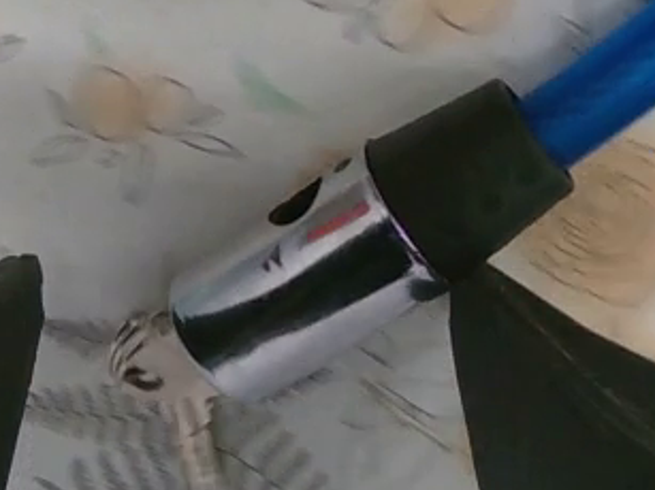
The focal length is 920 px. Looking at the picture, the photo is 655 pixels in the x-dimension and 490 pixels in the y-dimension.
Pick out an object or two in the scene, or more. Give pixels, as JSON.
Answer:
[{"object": "small grey key", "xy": [173, 373]}]

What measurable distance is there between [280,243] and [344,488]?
6.1 cm

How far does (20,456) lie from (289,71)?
0.100 meters

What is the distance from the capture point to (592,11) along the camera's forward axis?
134 mm

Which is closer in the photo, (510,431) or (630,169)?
(510,431)

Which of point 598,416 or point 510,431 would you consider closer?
point 598,416

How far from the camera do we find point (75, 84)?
0.493 feet

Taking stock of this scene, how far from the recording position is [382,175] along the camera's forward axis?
130 mm

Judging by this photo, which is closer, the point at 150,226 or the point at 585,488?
the point at 585,488

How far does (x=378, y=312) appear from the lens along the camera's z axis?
0.138 metres

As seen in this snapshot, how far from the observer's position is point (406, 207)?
0.422 feet

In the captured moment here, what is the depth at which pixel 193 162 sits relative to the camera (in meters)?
0.153

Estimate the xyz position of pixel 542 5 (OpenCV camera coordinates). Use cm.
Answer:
(3.1, -3.5, 13.4)

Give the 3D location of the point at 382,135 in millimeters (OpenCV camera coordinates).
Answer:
(9, -18, 146)

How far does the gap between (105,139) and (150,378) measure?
47mm

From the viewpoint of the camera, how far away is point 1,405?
0.416ft

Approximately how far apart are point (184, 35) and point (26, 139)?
3.5cm

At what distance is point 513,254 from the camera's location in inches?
5.99
